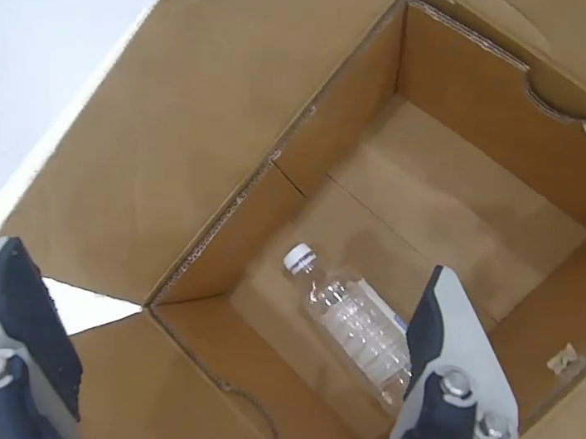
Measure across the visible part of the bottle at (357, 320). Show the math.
Real span ≈ 6.2 cm
Edges: (333, 340), (382, 300)
Apparent span = √((382 − 333)² + (340 − 300)²) = 63 px
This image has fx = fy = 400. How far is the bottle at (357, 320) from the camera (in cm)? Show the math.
Distance = focal length × real span / apparent span = 400 × 6.2 / 63 = 39.4 cm
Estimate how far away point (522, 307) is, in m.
0.349
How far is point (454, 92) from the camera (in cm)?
32.1
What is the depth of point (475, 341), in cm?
9.8
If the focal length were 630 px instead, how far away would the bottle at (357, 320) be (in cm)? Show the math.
Distance = focal length × real span / apparent span = 630 × 6.2 / 63 = 62.0 cm
